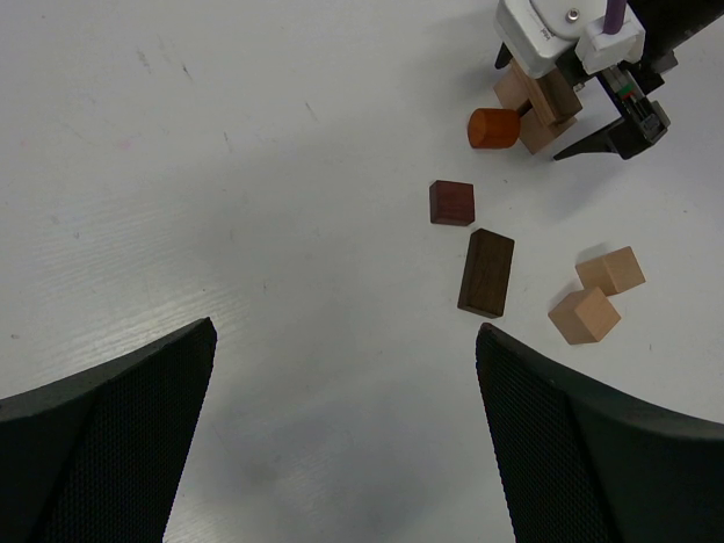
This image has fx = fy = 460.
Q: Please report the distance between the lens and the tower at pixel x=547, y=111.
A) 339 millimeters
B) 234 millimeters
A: A)
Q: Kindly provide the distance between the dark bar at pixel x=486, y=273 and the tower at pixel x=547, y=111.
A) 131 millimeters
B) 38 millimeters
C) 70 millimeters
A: A)
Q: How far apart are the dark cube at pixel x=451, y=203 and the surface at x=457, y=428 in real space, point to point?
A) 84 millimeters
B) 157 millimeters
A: B)
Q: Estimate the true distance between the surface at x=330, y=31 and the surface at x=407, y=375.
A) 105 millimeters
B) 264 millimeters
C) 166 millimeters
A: B)
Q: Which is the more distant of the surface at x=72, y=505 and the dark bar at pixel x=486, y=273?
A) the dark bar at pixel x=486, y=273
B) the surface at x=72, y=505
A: A)
